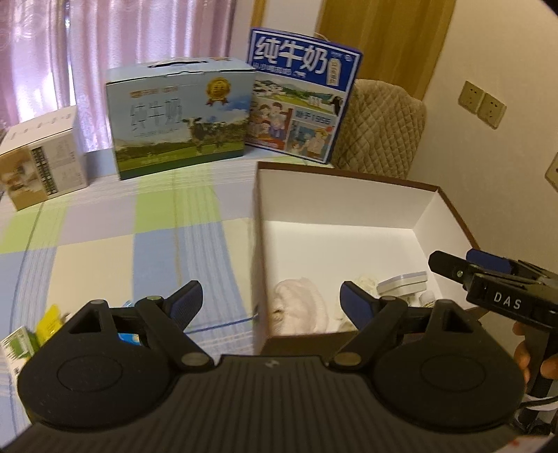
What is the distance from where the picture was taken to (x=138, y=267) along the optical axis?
338mm

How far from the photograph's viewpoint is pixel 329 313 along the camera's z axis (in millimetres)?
345

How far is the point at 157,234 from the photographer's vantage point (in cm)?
38.6

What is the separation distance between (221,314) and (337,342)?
16.3 cm

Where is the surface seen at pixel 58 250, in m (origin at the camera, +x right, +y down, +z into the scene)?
(-0.348, 0.045, 0.317)

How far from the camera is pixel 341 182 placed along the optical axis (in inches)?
15.57

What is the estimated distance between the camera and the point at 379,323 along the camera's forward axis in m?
0.078

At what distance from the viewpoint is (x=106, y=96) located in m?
0.325

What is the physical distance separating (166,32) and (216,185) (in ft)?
3.500

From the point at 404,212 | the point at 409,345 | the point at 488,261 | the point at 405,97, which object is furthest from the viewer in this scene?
the point at 405,97

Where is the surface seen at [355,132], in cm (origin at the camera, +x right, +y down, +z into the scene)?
(24.0, -25.9, 69.4)

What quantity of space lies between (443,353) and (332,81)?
53.1cm

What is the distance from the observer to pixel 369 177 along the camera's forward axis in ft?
1.296

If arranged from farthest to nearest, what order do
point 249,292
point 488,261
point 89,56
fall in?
point 89,56 → point 249,292 → point 488,261

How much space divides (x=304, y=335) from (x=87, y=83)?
147.4 centimetres

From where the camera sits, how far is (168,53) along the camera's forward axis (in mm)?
1044

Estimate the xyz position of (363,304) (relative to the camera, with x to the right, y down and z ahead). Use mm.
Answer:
(41, 37, 108)

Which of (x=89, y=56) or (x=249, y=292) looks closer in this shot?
(x=249, y=292)

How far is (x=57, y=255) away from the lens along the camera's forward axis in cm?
31.1

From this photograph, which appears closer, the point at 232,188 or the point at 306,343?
the point at 306,343

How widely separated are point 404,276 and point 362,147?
50.7 cm

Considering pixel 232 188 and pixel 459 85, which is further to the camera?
pixel 459 85

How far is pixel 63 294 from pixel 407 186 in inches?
22.81
